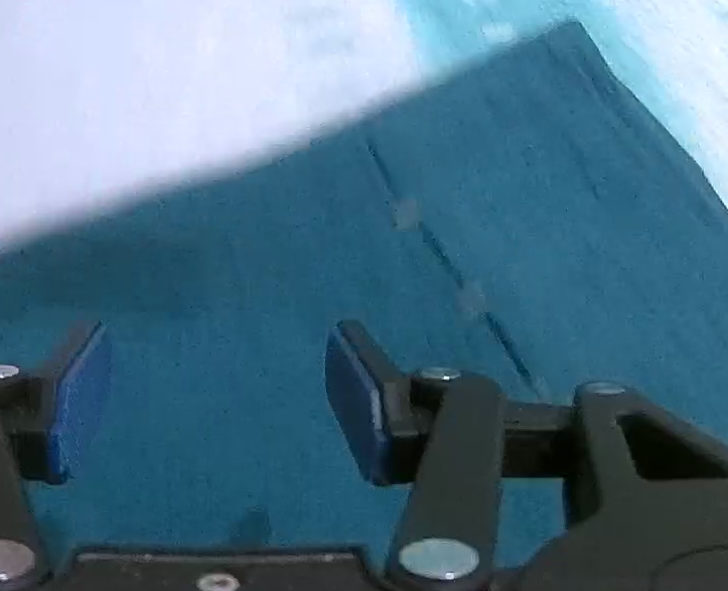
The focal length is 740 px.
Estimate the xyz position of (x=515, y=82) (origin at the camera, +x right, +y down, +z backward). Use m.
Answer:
(0.055, -0.073, -0.255)

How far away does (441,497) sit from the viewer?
74 millimetres

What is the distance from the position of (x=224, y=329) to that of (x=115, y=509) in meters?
0.058

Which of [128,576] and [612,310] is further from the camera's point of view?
[612,310]

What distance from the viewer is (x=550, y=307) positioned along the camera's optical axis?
22.3cm

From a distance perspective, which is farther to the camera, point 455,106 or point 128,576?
point 455,106

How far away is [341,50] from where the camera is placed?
0.260m

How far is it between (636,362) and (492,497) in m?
0.165

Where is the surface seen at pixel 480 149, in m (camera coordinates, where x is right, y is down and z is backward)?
(0.039, -0.046, -0.241)

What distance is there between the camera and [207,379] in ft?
0.650

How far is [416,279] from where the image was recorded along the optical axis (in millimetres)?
219

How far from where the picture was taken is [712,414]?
22.2cm

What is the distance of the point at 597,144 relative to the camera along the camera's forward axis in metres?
0.253

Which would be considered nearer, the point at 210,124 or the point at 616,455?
the point at 616,455

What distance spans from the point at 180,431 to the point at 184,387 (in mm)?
12

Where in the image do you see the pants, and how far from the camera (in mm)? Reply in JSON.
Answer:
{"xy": [517, 233], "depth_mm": 231}

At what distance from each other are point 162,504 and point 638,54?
0.803ft

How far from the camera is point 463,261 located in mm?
224
